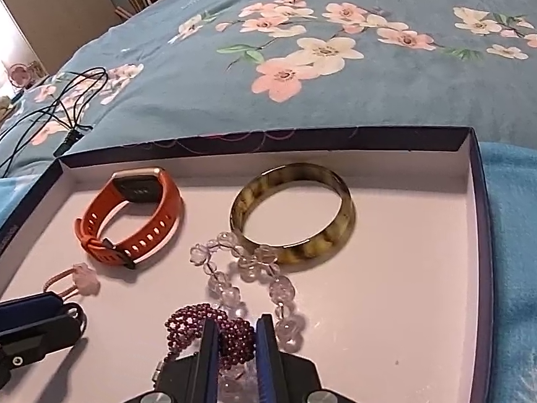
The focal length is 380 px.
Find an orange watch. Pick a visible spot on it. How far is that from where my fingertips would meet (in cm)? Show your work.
Where the fingertips would meet: at (236, 341), depth ≈ 12.9 cm
Orange watch: at (143, 186), depth ≈ 22.9 cm
Forward = object depth − fingertip depth = 22.9 − 12.9 = 10.0 cm
Right of the fingertips ≈ -5.6 cm
Down from the fingertips ≈ -6.7 cm
Straight-line distance = √(forward² + right² + down²) = √(10.0² + (-5.6)² + (-6.7)²) = 13.3 cm
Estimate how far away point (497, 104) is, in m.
0.285
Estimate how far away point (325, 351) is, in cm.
13.9
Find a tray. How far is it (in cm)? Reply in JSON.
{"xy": [397, 312], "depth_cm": 13.7}
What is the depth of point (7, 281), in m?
0.251
